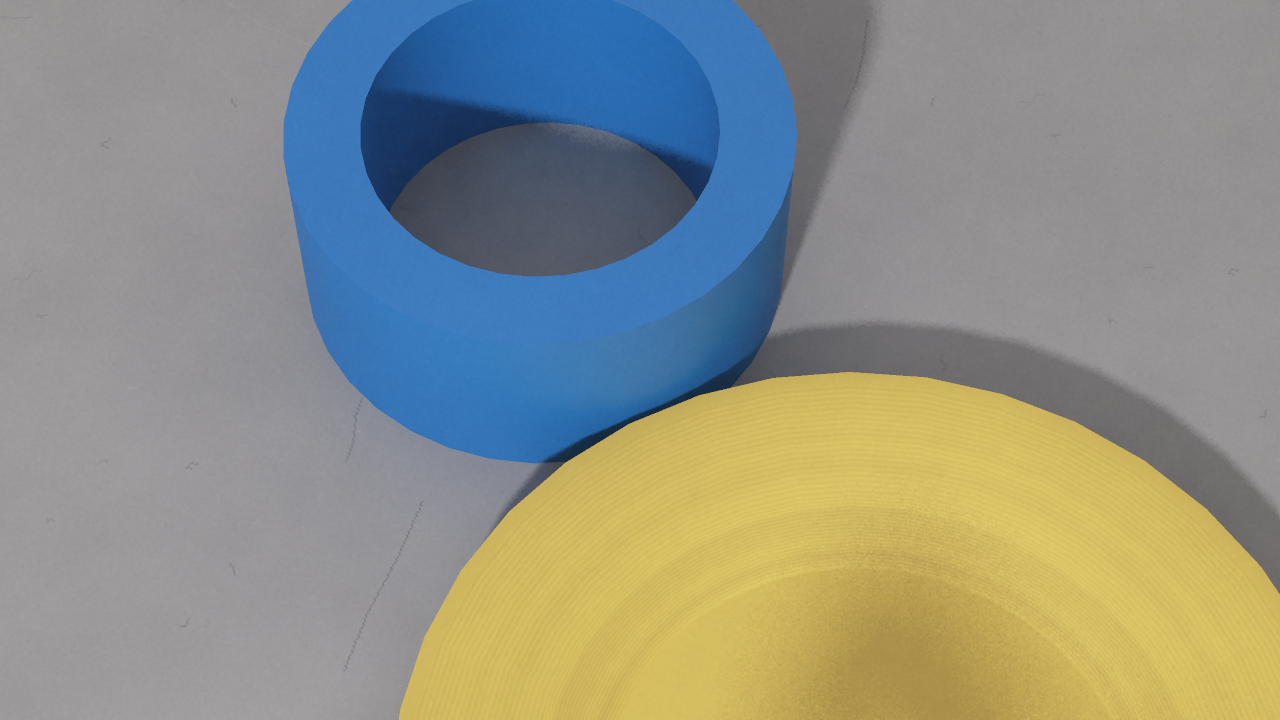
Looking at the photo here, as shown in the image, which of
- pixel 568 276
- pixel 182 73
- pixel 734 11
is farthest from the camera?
pixel 182 73

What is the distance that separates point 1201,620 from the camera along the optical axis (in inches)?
20.51

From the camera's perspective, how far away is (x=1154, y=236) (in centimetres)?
58.7

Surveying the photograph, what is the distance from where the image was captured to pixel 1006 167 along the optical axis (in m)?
0.597

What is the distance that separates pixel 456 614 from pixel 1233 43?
242 millimetres

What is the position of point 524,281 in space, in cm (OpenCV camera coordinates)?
(-2.3, -1.6, 52.1)

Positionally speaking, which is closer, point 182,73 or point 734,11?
point 734,11

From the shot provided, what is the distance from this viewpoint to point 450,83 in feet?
1.901

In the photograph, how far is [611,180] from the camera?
1.949 feet

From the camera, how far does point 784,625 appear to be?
0.529m

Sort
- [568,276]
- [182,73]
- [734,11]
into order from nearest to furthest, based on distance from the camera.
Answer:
1. [568,276]
2. [734,11]
3. [182,73]

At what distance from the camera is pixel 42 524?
545 millimetres

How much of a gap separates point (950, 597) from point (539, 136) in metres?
0.150

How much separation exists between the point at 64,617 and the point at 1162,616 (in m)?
0.226

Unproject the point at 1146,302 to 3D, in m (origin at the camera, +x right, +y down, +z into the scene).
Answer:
(0.114, -0.013, 0.577)

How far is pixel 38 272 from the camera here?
1.899ft

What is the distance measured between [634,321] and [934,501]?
3.01 inches

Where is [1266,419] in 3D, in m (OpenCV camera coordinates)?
(0.137, 0.013, 0.561)

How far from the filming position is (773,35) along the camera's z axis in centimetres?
61.7

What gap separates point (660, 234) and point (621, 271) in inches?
2.56

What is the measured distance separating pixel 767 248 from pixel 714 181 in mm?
18

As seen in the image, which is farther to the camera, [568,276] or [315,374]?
[315,374]
